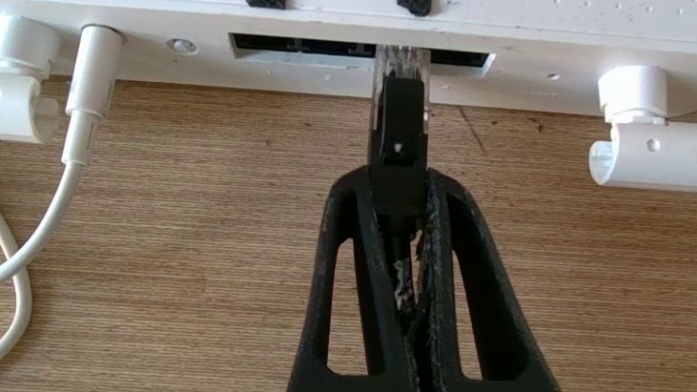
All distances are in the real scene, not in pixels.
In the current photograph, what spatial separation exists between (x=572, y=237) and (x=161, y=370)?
11.0 centimetres

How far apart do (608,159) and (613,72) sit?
0.02m

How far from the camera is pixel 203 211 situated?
160 millimetres

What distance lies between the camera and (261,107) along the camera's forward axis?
169 millimetres

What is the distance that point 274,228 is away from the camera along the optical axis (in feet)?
0.52

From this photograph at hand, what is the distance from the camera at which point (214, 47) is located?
0.488 feet

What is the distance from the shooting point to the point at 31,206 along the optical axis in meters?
0.16

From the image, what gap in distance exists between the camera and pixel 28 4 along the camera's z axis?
135 mm

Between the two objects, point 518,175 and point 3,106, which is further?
point 518,175

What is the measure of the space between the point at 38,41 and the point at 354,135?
8.0 centimetres

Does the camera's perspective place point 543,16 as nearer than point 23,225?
Yes

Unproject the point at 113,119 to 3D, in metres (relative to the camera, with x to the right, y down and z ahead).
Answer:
(-0.064, -0.021, 0.167)

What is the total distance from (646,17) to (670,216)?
56 mm

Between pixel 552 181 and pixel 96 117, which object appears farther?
pixel 552 181

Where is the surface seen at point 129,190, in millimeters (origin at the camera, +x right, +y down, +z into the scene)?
(-58, -1, 161)

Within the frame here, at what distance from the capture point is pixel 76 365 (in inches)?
5.82

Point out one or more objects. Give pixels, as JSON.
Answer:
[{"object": "ethernet cable plug", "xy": [399, 115]}]

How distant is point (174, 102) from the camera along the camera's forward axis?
169mm
